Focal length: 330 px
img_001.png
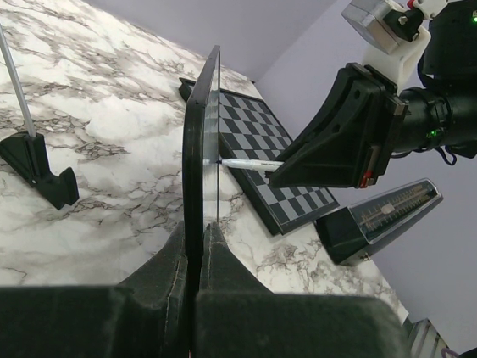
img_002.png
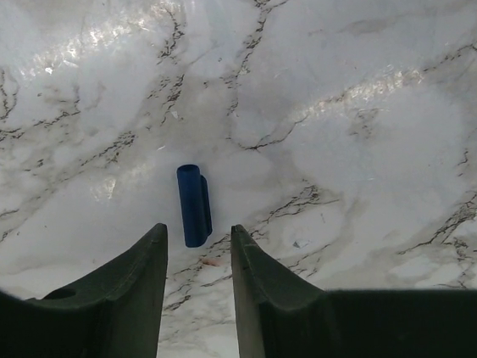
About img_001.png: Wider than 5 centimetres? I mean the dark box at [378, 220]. Yes.
